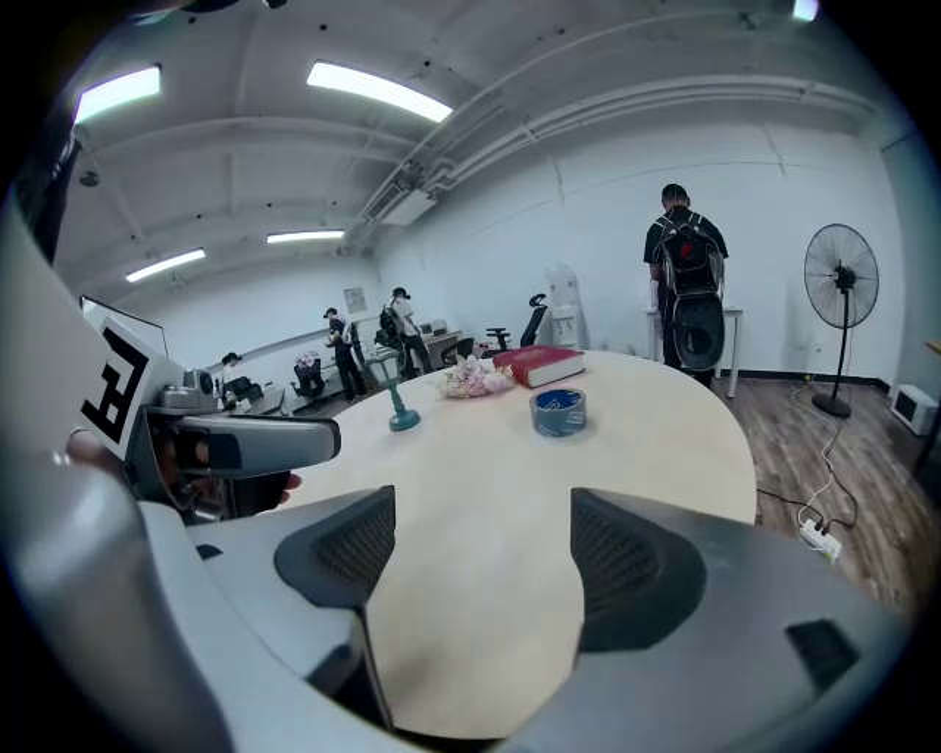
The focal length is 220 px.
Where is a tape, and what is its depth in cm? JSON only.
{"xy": [559, 412], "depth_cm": 31.6}
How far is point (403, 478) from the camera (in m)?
0.32
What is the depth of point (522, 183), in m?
2.31
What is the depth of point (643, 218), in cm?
167.1
